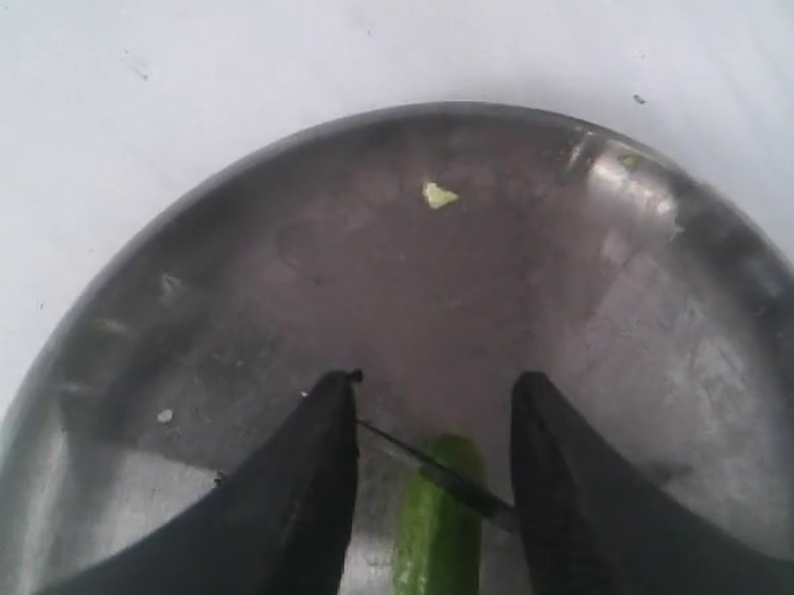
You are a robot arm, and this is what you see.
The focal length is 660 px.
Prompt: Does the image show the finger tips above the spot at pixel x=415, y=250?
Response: No.

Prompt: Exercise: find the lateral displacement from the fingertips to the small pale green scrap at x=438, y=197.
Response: Roughly 2 mm to the right for the small pale green scrap at x=438, y=197.

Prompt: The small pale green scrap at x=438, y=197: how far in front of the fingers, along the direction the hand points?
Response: Around 100 mm forward.

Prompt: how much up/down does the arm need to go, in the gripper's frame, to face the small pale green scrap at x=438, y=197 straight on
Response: Jog 13 mm up.

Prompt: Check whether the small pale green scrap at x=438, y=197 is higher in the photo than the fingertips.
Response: Yes.

